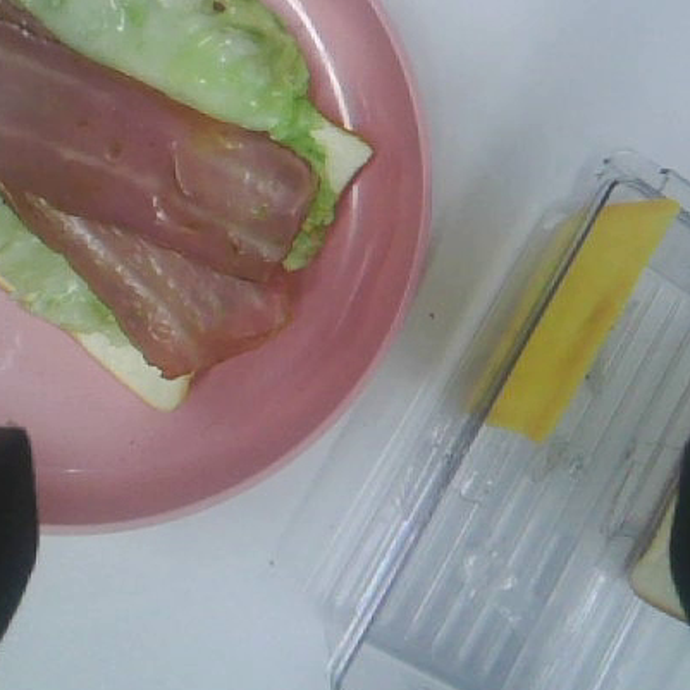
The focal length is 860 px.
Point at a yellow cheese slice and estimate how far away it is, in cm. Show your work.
Location: (587, 303)
Endpoints: (516, 430), (644, 202)
Span in pixels = √((644 − 516)² + (430 − 202)²) = 261 px
Real span ≈ 7.7 cm
Distance from the camera = focal length × real span / span in pixels = 860 × 7.7 / 261 = 25.4 cm
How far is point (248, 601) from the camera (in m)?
0.298
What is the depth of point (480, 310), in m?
0.316
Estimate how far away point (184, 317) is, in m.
0.256
